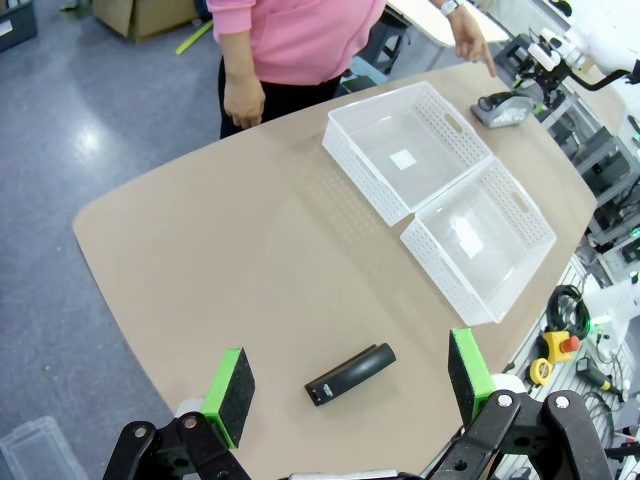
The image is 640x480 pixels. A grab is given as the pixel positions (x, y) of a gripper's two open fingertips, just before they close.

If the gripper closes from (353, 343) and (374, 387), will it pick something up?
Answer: Yes

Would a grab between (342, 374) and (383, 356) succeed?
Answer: No

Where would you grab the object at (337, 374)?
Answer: [[338, 357], [356, 391]]

